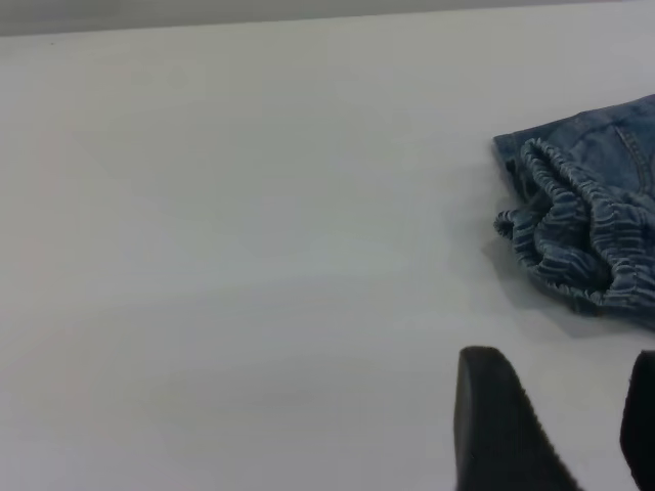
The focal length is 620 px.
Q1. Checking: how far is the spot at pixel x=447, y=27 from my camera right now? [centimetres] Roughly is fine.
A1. 70 cm

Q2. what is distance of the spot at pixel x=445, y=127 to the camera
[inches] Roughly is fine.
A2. 24 in

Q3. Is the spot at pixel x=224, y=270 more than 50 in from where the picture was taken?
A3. no

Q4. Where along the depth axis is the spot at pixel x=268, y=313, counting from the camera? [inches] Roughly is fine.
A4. 19 in

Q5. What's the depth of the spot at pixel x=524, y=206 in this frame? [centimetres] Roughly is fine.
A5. 51 cm

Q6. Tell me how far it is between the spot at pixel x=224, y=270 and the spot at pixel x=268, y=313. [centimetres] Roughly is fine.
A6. 5 cm

